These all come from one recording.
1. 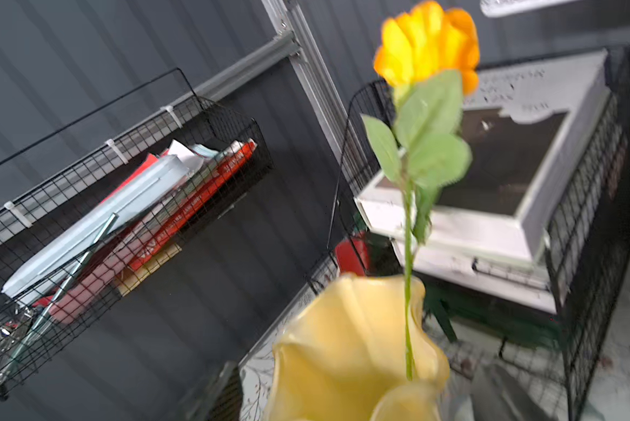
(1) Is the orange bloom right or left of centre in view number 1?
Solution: Right.
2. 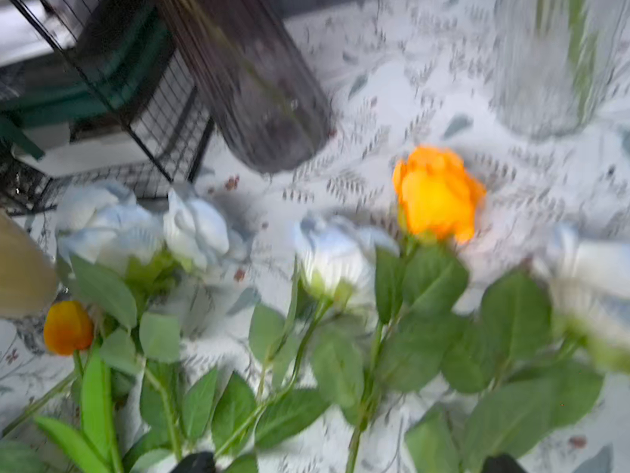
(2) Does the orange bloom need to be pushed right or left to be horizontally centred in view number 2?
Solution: Left.
